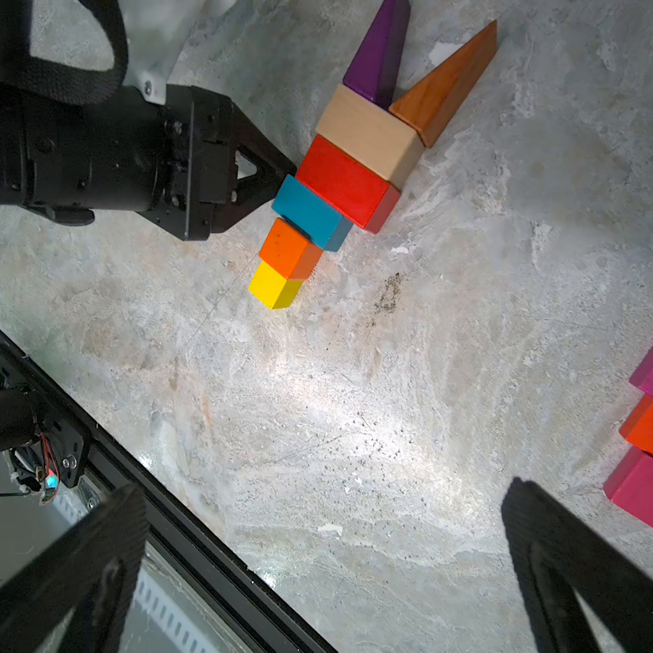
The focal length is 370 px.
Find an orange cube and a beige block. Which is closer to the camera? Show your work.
Orange cube: pixel (289, 252), depth: about 24.9 cm
Beige block: pixel (358, 125), depth: about 22.3 cm
Comparison: 22.3 < 24.9
Closer to the camera: beige block
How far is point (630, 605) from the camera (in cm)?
6.1
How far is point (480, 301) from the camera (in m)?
0.23
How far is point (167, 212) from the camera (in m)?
0.21
